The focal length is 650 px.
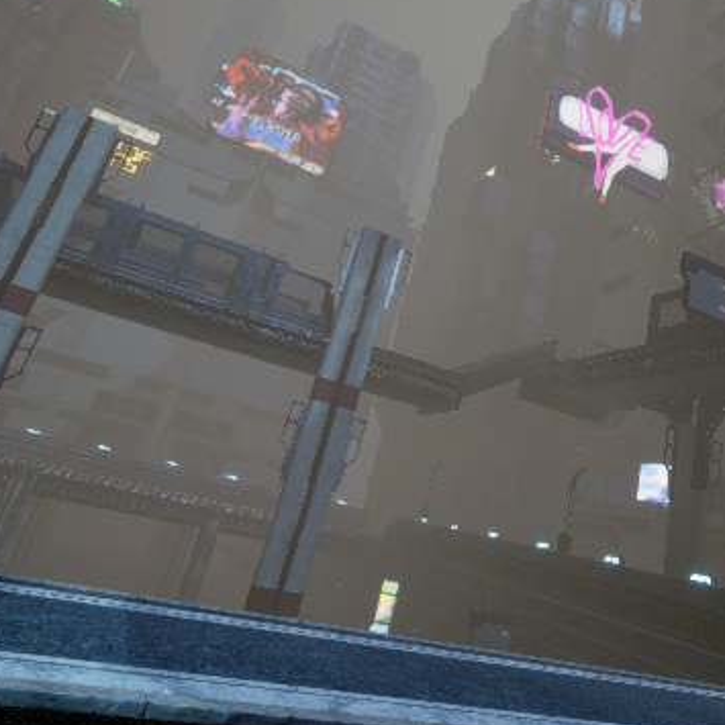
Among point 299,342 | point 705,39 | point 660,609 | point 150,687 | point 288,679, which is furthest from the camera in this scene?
point 705,39

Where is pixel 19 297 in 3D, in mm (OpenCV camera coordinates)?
(-13232, -2897, 28674)

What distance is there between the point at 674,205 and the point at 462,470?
3989cm

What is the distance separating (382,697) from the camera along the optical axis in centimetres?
800

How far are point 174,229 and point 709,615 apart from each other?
27.9 metres

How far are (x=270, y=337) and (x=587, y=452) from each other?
44.8 m

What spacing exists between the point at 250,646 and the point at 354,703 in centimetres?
213

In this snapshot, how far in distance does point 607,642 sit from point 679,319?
30.6 m

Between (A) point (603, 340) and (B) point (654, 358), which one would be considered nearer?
(B) point (654, 358)

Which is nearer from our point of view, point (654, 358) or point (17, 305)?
point (17, 305)

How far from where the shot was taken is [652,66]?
64.0 m

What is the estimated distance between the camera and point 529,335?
70.4 meters

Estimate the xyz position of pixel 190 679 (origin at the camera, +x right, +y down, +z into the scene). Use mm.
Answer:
(-1557, 2998, 7331)

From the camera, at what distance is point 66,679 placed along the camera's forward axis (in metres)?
6.69

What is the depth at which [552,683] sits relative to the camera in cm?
1078

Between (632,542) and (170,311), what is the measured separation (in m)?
37.6

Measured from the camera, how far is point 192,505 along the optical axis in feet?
182

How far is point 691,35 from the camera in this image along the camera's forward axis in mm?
58537

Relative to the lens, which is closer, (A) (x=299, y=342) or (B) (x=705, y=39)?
(A) (x=299, y=342)

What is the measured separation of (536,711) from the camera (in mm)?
8710

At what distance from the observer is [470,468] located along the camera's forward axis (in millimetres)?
78106

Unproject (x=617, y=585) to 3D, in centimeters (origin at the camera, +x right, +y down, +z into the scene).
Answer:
(1170, 992, 2974)

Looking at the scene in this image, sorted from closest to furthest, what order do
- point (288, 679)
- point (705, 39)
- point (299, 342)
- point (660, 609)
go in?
point (288, 679)
point (660, 609)
point (299, 342)
point (705, 39)
